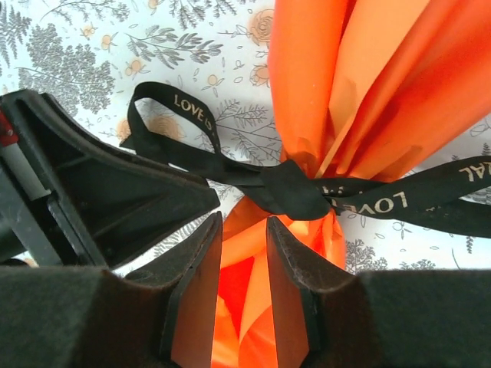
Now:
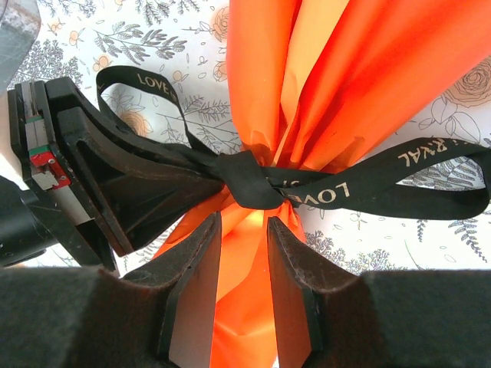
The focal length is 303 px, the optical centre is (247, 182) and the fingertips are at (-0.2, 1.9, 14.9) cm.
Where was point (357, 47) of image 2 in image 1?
[421, 50]
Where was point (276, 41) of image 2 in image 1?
[327, 43]
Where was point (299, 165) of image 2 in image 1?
[347, 174]
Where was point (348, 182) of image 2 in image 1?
[406, 192]
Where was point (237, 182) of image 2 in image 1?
[281, 190]
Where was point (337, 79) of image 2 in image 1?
[395, 85]
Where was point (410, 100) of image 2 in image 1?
[474, 108]
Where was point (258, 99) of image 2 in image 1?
[305, 104]
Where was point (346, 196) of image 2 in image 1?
[404, 207]
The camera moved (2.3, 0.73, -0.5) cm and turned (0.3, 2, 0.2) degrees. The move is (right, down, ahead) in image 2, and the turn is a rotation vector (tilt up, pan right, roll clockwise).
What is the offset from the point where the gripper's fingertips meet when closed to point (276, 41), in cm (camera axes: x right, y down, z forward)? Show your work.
In image 1: (327, 43)
Lens distortion: small
Without the rotation = (327, 43) rotated by (-0.3, -2, -0.2) degrees = (315, 46)
Parallax in x = 315 - 276 = 39 px
Pixels from centre = 315 - 247 = 68 px
Depth = (focal length * move right - pixels from centre * move ahead) / parallax = (303 * 2.3 - 68 * (-0.5)) / 39 = (696.9 - (-34)) / 39 = 730.9 / 39 = 18.7 cm
Right of the camera = (x - centre x) * depth / focal length = (276 - 247) * 18.7 / 303 = 1.8 cm
Down from the camera = (y - centre y) * depth / focal length = (41 - 182) * 18.7 / 303 = -8.7 cm
Offset = (right, down, depth) - fingertips = (1.8, -8.7, 18.7) - (-0.2, 1.9, 14.9) = (2.0, -10.6, 3.8) cm
Would closing now pinch that exact spot? no
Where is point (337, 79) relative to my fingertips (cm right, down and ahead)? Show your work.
In image 1: (395, 85)
Lens distortion: small
Without the rotation = (395, 85) rotated by (-0.3, -2, -0.2) degrees = (382, 88)
Parallax in x = 382 - 337 = 45 px
Pixels from centre = 382 - 247 = 135 px
Depth = (focal length * move right - pixels from centre * move ahead) / parallax = (303 * 2.3 - 135 * (-0.5)) / 45 = (696.9 - (-67.5)) / 45 = 764.4 / 45 = 17.0 cm
Right of the camera = (x - centre x) * depth / focal length = (337 - 247) * 17.0 / 303 = 5.0 cm
Down from the camera = (y - centre y) * depth / focal length = (79 - 182) * 17.0 / 303 = -5.8 cm
Offset = (right, down, depth) - fingertips = (5.0, -5.8, 17.0) - (-0.2, 1.9, 14.9) = (5.2, -7.7, 2.1) cm
Would closing now pinch that exact spot? no
